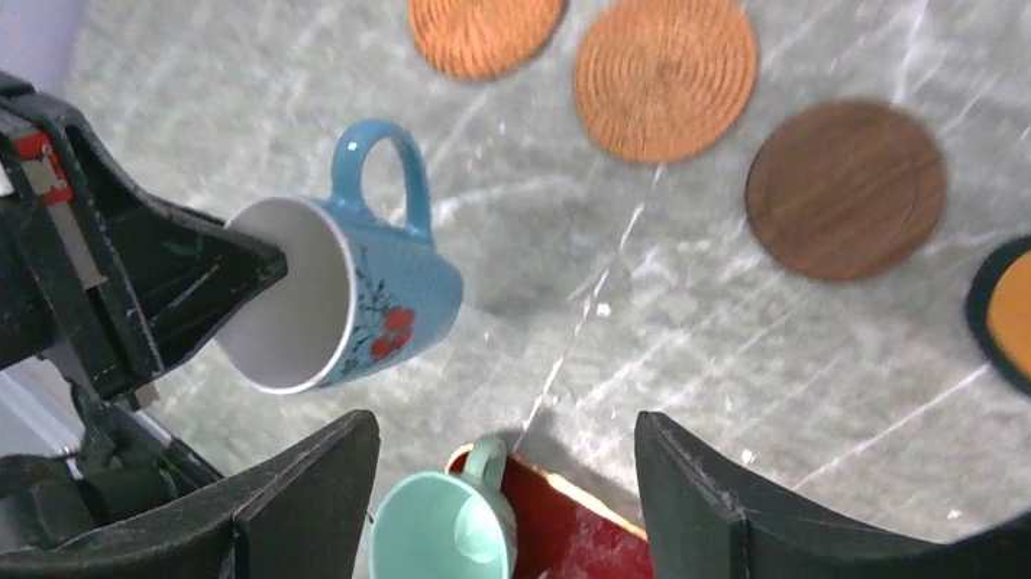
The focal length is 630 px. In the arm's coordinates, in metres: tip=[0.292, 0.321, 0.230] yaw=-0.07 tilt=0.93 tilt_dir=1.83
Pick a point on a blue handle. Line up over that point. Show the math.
Blue handle: pixel (371, 130)
Spot straight below the gripper: (679, 373)
Offset right in the picture ≈ -0.093 m
Offset up in the picture ≈ 0.103 m
Picture right, in the arm's axes = (cos(yaw), sin(yaw)) = (cos(-0.07), sin(-0.07)) = (0.998, -0.070)
Picture up, in the arm's axes = (-sin(yaw), cos(yaw)) = (0.070, 0.998)
Move = offset right × picture right + offset up × picture up = -0.093 × (0.998, -0.070) + 0.103 × (0.070, 0.998) = (-0.086, 0.109) m
New position = tip + move = (0.292, 0.321) + (-0.086, 0.109) = (0.206, 0.430) m
Length of the move = √((-0.086)² + 0.109²) = 0.139 m
Lined up to begin with (within 0.02 m)? 0.139 ≥ 0.02, so no
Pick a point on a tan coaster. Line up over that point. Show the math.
Tan coaster: pixel (665, 68)
Spot straight below the gripper: (679, 373)
Offset right in the picture ≈ -0.005 m
Offset up in the picture ≈ 0.165 m
Picture right, in the arm's axes = (cos(yaw), sin(yaw)) = (cos(-0.07), sin(-0.07)) = (0.998, -0.070)
Picture up, in the arm's axes = (-sin(yaw), cos(yaw)) = (0.070, 0.998)
Move = offset right × picture right + offset up × picture up = -0.005 × (0.998, -0.070) + 0.165 × (0.070, 0.998) = (0.007, 0.165) m
New position = tip + move = (0.292, 0.321) + (0.007, 0.165) = (0.299, 0.486) m
Length of the move = √(0.007² + 0.165²) = 0.165 m
Lined up to begin with (within 0.02 m)? 0.165 ≥ 0.02, so no
